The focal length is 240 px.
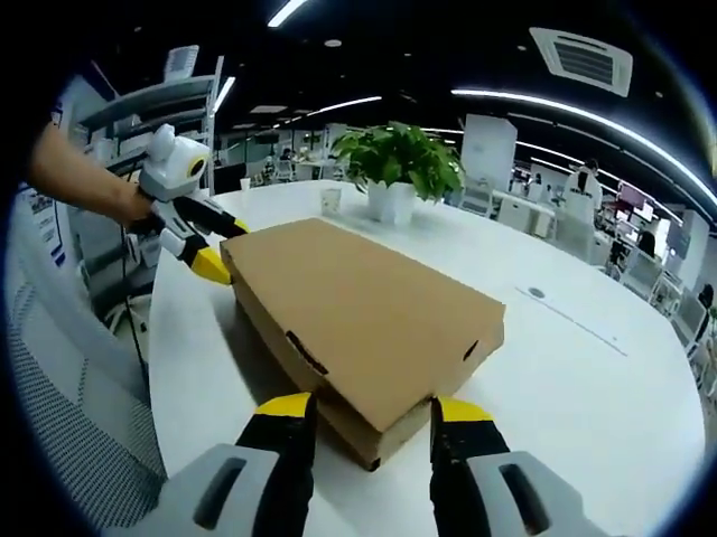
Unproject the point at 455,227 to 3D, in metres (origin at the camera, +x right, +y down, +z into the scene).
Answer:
(0.278, -0.198, 0.726)

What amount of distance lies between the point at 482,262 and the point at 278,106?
6444 millimetres

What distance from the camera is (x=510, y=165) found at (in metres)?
4.240

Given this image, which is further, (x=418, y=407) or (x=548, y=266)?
(x=548, y=266)

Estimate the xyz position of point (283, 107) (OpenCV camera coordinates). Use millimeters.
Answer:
(-2203, -4566, 4406)

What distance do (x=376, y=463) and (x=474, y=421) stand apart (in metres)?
0.085

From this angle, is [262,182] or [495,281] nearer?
[495,281]

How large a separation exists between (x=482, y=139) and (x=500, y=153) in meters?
0.546

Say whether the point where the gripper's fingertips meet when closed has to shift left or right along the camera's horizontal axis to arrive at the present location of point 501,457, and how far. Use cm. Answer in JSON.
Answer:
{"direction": "right", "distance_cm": 3.0}

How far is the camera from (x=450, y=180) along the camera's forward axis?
572mm

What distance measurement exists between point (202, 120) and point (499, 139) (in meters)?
5.788

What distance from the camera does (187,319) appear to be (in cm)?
25.4

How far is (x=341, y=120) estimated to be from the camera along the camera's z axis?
5.194m

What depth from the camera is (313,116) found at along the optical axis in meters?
5.095

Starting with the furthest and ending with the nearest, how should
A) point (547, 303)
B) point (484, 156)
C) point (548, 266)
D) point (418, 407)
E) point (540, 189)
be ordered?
1. point (484, 156)
2. point (540, 189)
3. point (548, 266)
4. point (547, 303)
5. point (418, 407)

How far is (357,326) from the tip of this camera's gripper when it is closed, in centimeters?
4.0

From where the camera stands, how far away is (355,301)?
160 mm

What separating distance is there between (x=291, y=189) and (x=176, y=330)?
117.4cm

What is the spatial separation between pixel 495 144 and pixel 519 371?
5910 mm

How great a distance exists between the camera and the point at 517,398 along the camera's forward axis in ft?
0.637

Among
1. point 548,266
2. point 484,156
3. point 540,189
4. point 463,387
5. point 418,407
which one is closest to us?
point 418,407

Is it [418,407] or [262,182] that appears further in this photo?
[262,182]

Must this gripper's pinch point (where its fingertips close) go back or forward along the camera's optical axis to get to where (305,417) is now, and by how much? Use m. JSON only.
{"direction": "back", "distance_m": 0.044}

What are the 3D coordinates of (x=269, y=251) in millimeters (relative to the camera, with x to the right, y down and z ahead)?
(-102, -37, 221)

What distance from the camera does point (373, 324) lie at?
14.1 centimetres

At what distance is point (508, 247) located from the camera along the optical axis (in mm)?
624

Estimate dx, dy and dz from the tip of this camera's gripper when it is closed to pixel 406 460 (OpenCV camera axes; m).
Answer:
(0.016, 0.079, 0.019)
